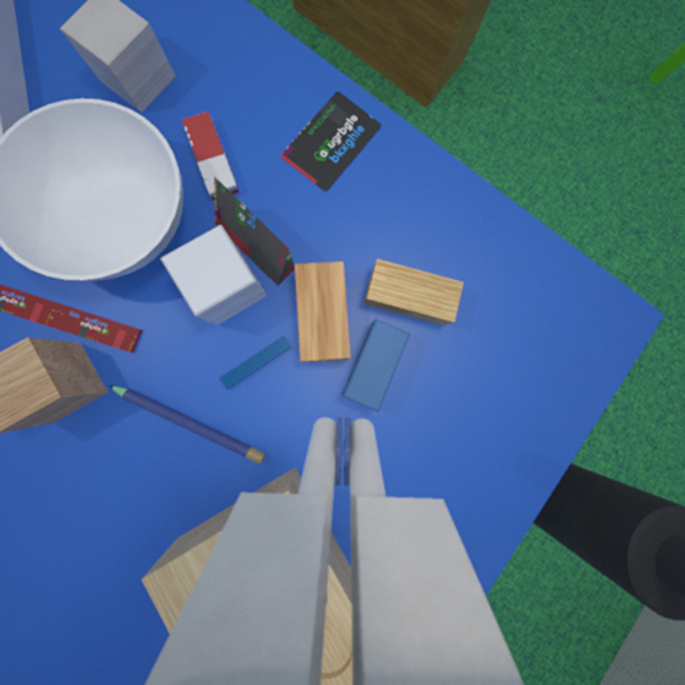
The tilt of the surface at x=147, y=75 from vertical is 0°.
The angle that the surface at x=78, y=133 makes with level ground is 59°.
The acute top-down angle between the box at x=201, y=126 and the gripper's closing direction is 67°.
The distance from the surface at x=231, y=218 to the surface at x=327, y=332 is 0.12 m.
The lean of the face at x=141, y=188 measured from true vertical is 86°.
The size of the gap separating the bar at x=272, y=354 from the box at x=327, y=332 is 0.01 m.
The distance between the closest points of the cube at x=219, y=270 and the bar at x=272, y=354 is 0.04 m.
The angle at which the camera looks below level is 84°.
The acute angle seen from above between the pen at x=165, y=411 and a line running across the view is 26°.
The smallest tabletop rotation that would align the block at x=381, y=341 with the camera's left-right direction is 67°.
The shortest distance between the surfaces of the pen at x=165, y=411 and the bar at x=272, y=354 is 0.03 m.
